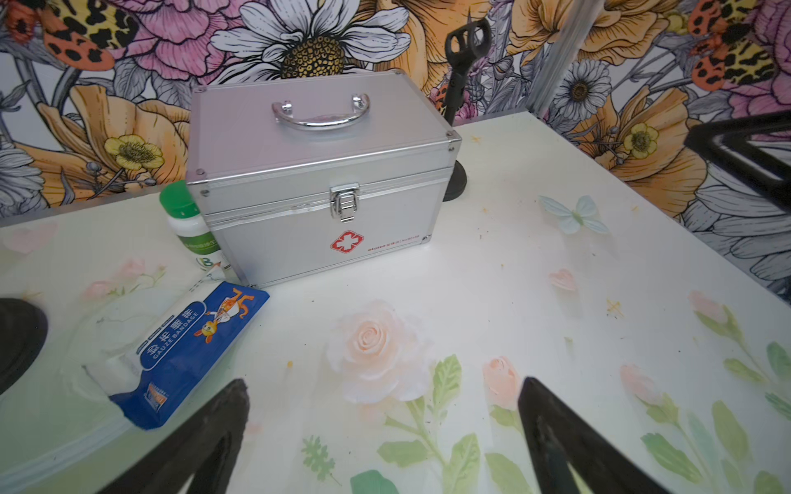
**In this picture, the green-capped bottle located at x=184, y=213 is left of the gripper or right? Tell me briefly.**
For the green-capped bottle located at x=184, y=213, it's left.

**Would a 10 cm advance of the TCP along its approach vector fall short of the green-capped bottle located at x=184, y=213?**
yes

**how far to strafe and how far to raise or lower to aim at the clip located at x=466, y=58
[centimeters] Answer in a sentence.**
Move 10 cm right and 12 cm up to align with the clip located at x=466, y=58.

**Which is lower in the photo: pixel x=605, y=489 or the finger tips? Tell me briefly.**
In the photo, pixel x=605, y=489 appears lower than the finger tips.

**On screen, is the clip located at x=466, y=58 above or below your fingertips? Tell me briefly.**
In the photo, the clip located at x=466, y=58 is above the fingertips.

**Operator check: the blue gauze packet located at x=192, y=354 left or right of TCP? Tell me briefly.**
Left, as far as I can tell.

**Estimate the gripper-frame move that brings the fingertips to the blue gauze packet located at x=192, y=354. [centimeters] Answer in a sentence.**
It's 19 cm left, 12 cm down and 13 cm forward in the gripper's frame.

